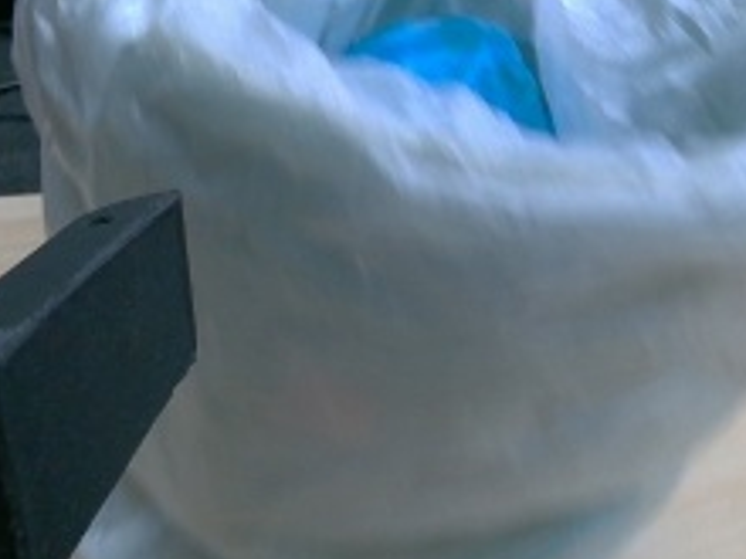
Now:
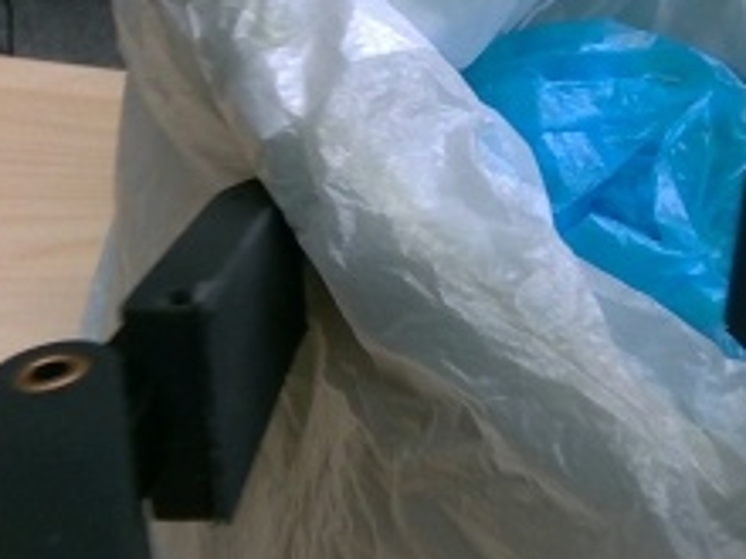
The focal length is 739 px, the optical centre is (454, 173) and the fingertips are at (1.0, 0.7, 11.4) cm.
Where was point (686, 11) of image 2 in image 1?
[472, 5]
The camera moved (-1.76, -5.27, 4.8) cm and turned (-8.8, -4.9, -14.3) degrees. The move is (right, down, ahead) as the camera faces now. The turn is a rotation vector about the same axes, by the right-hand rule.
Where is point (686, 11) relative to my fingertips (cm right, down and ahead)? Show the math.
In image 1: (472, 5)
Lens distortion: small
Without the rotation = (472, 5) rotated by (8.8, 4.9, 14.3) degrees = (595, -102)
Disparity in y = -102 - 11 = -113 px
Pixels from centre = -102 - 173 = -275 px
Depth = (focal length * move down - pixels from centre * move ahead) / disparity = (739 * (-5.27) - (-275) * 4.8) / (-113) = (-3894.53 - (-1320)) / (-113) = -2574.53 / (-113) = 22.8 cm
Right of the camera = (x - centre x) * depth / focal length = (686 - 454) * 22.8 / 739 = 7.2 cm
Down from the camera = (y - centre y) * depth / focal length = (11 - 173) * 22.8 / 739 = -5.0 cm
From the fingertips = (right, down, depth) - fingertips = (7.2, -5.0, 22.8) - (1.0, 0.7, 11.4) = (6.2, -5.7, 11.4) cm
Between the fingers? no
